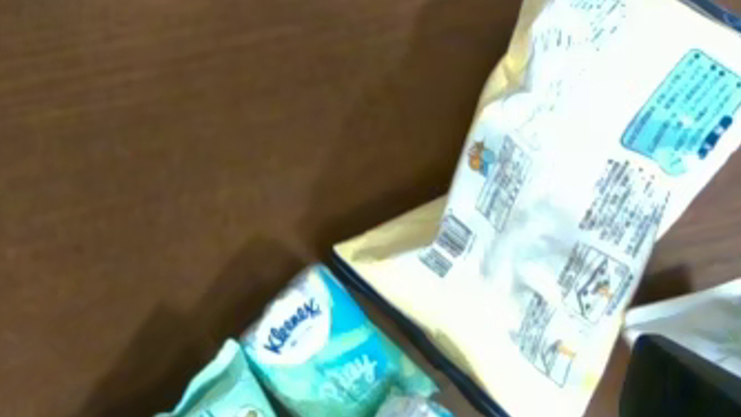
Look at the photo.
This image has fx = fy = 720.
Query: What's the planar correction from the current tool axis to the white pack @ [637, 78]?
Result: 17.0 cm to the right and 5.6 cm down.
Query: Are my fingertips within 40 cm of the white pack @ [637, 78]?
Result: Yes.
